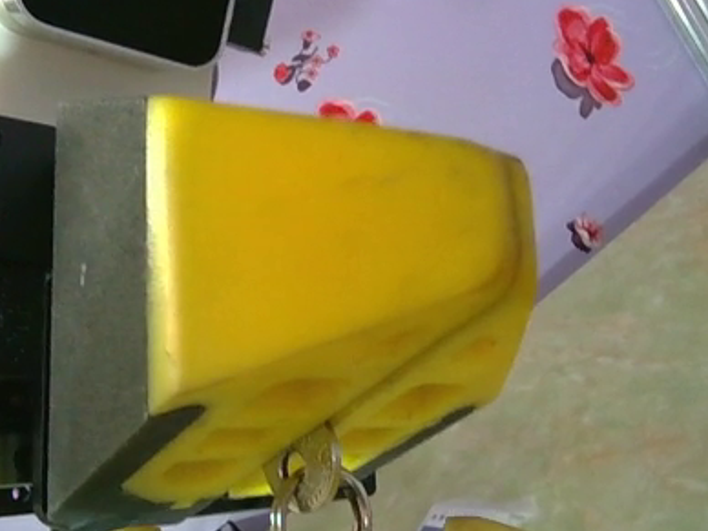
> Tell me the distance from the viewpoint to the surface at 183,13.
5.5 in
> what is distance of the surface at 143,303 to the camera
2.8 in
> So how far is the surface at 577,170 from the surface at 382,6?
11.0 in
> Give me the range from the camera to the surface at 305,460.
3.6 in
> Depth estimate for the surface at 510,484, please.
20.7 in
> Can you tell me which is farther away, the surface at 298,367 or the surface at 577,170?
The surface at 577,170
